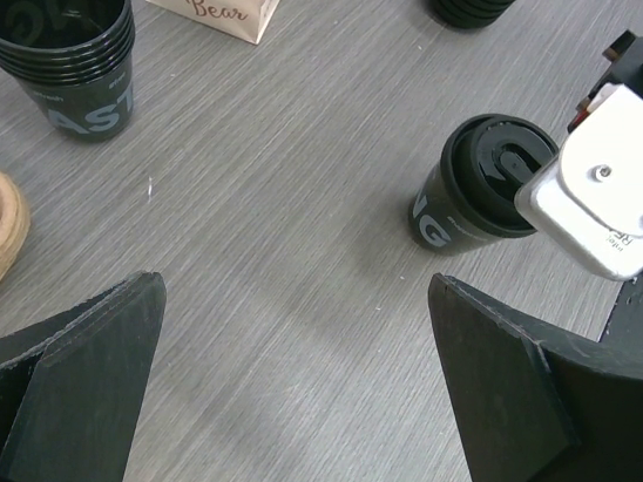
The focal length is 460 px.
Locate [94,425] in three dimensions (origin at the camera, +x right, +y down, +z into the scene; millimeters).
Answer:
(-49, 40, 99)

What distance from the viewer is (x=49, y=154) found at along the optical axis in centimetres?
34.8

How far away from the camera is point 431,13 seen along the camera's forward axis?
1.629 ft

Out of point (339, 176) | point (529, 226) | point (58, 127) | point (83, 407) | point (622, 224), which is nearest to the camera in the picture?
point (83, 407)

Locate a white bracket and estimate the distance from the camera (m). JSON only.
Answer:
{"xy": [604, 190], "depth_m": 0.140}

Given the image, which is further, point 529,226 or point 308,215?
point 308,215

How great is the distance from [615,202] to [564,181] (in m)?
0.015

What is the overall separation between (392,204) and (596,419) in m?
0.343

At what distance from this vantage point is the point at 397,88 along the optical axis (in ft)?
1.478

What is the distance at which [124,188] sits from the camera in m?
0.354

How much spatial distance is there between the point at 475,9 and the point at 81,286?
0.446m

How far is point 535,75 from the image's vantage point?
503 mm

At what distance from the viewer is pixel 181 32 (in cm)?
41.3

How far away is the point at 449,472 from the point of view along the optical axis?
343mm

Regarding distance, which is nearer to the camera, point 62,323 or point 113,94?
point 62,323

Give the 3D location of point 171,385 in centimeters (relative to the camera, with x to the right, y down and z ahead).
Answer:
(-10.4, 10.0, 31.7)

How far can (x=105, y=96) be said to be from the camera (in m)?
0.302

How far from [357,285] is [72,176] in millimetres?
239
